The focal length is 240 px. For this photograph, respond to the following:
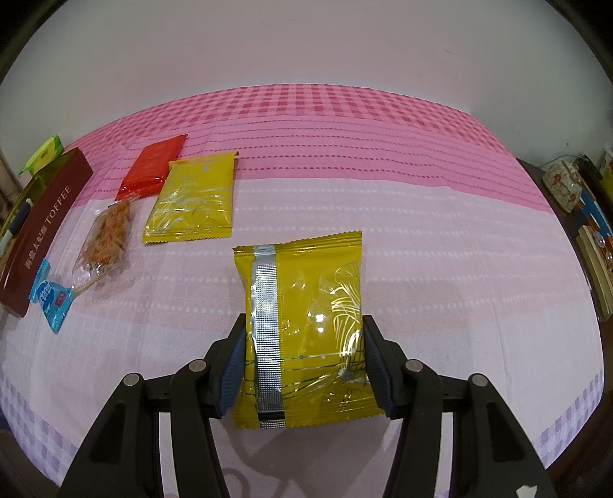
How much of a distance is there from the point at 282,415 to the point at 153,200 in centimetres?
20.0

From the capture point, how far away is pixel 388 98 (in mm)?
325

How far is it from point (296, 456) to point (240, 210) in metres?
0.16

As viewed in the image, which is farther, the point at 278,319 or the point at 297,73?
the point at 297,73

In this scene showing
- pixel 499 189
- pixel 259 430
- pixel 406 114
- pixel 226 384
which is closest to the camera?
pixel 226 384

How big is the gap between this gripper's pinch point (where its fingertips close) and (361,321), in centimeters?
3.5

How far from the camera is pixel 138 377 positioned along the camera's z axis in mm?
62

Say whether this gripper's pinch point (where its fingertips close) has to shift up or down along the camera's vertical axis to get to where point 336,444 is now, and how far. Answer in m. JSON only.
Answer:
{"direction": "down", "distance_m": 0.056}

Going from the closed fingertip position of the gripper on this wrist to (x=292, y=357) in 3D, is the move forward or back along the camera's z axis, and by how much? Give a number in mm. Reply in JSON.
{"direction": "back", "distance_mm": 31}

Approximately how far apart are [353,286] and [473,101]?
0.54 m

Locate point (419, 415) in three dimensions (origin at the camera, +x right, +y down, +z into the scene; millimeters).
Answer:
(33, 45, 51)

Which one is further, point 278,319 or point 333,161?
point 333,161

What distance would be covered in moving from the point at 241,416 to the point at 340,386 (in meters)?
0.05

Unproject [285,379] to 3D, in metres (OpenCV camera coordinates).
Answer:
(-0.009, 0.052, 0.095)

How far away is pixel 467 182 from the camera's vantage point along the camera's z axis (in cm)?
20.3

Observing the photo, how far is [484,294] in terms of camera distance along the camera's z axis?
0.443ft

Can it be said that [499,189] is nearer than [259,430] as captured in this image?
No

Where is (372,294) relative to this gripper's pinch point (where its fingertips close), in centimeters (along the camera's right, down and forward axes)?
(3.9, -1.6, 0.7)

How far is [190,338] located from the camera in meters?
0.12

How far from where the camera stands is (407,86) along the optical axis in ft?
1.10

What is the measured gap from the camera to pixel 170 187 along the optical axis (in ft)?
0.53

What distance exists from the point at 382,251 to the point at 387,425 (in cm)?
10.9

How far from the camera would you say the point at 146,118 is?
0.30 metres

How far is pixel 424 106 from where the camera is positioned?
0.33 metres

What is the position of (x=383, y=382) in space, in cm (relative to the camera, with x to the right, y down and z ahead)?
(2.8, 4.4, 7.4)

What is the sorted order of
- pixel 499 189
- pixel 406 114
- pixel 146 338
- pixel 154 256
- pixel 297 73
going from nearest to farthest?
pixel 146 338 → pixel 154 256 → pixel 499 189 → pixel 406 114 → pixel 297 73

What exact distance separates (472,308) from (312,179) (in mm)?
160
